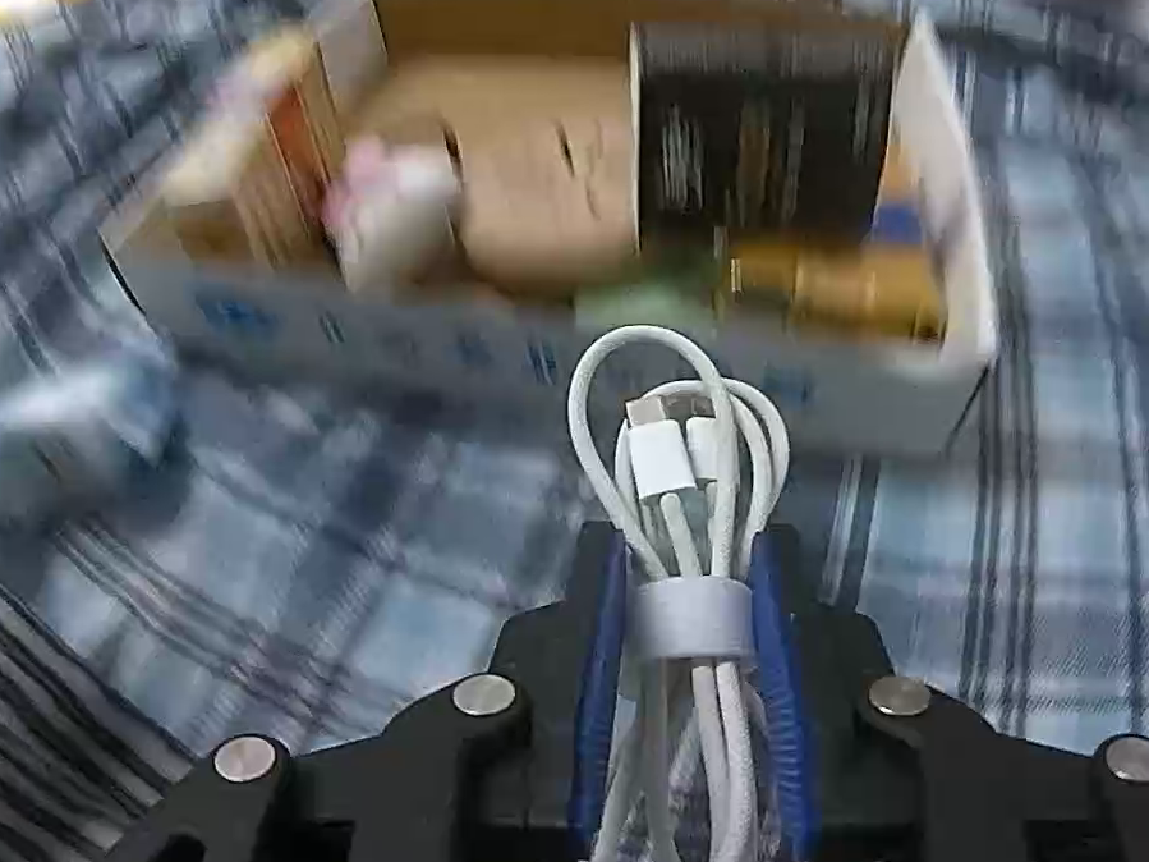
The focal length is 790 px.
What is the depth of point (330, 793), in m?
0.07
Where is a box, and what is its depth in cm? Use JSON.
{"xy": [277, 324], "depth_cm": 18.9}
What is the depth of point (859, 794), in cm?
6.7
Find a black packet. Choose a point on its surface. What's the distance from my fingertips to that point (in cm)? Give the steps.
Where the fingertips would meet: pixel (682, 560), depth ≈ 12.9 cm
Black packet: pixel (759, 127), depth ≈ 18.1 cm
Ahead = object depth - fingertip depth = 18.1 - 12.9 = 5.2 cm
Right of the fingertips ≈ 1.9 cm
Down from the fingertips ≈ -8.8 cm
Distance = sqrt(ahead^2 + right^2 + down^2) = sqrt(5.2^2 + 1.9^2 + (-8.8)^2) = 10.4 cm
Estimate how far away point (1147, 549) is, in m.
0.17
